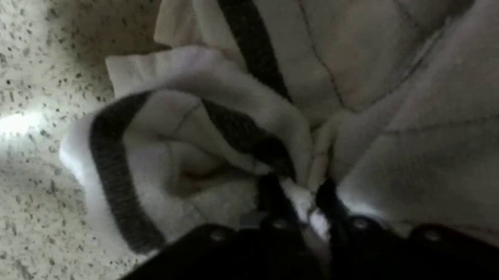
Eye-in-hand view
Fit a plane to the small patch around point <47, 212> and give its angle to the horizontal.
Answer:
0 degrees
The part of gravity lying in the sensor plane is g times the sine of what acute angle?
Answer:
25 degrees
